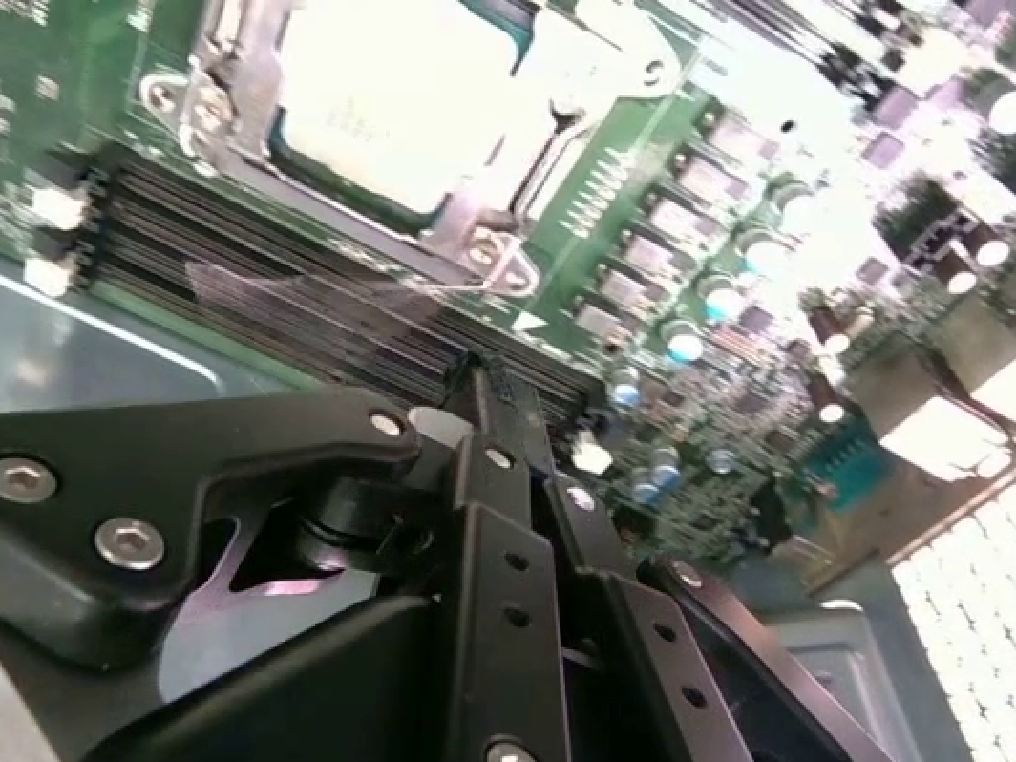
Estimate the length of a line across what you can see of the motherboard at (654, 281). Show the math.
Actual span ≈ 24.0 cm
Edge pixels: (25, 281), (1003, 281)
Apparent span = 1003 − 25 = 978 px
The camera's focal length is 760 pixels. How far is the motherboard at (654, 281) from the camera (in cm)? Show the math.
Depth = focal length × actual span / apparent span = 760 × 24.0 / 978 = 18.7 cm
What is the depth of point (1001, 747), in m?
0.155
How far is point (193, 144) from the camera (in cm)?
17.7
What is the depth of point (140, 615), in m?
0.070
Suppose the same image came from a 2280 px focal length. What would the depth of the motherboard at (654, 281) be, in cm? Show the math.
Depth = focal length × actual span / apparent span = 2280 × 24.0 / 978 = 56.0 cm
